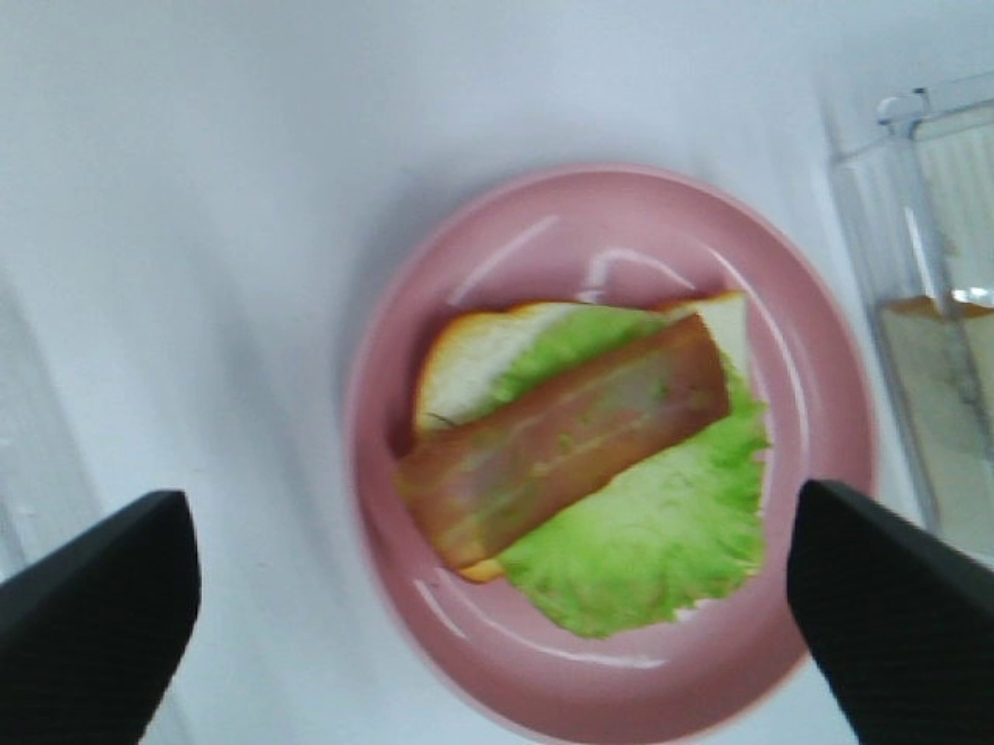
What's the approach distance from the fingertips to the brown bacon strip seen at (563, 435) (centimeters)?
Looks like 12.9 centimeters.
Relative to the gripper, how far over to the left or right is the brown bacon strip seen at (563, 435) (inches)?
It comes to 1.0 inches to the right.
